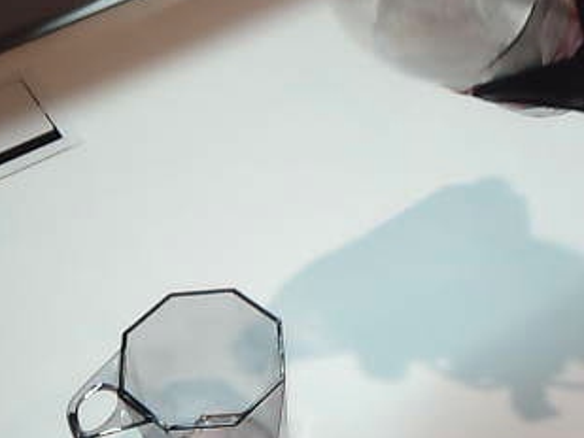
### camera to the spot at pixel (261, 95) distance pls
26.9 inches

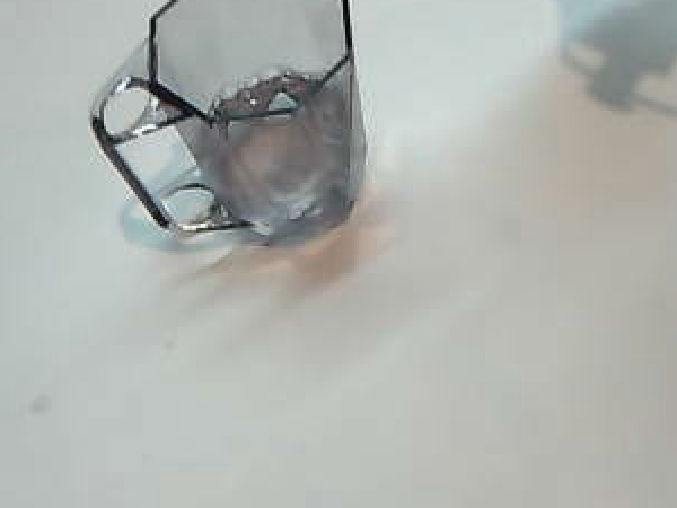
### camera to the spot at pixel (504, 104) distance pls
18.8 inches

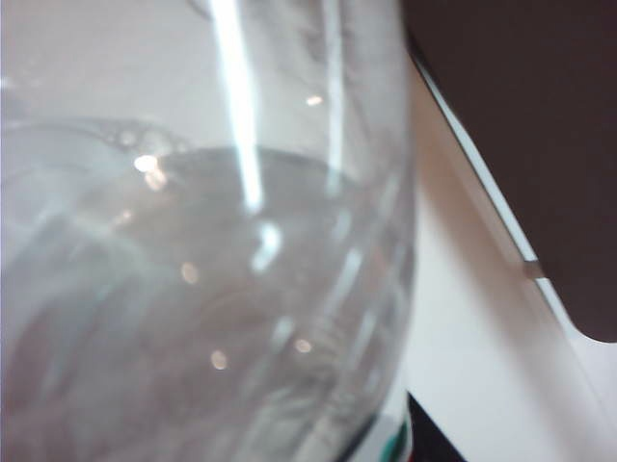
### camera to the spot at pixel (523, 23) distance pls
15.8 inches

